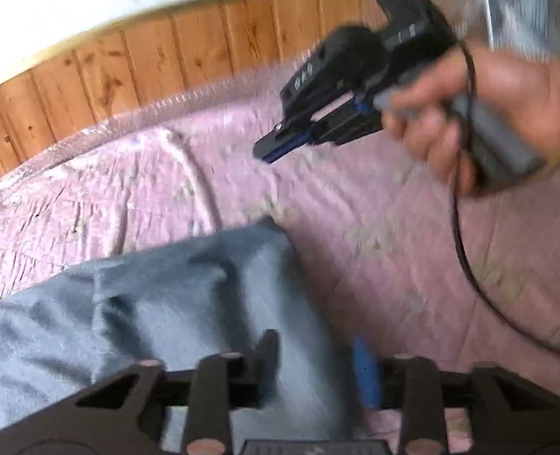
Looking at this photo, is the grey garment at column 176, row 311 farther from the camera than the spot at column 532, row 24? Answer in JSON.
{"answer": false}
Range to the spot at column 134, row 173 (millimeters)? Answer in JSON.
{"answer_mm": 531}
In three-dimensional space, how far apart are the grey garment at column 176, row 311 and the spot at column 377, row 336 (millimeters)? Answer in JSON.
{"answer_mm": 160}
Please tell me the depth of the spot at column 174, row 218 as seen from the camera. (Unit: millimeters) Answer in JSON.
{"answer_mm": 426}
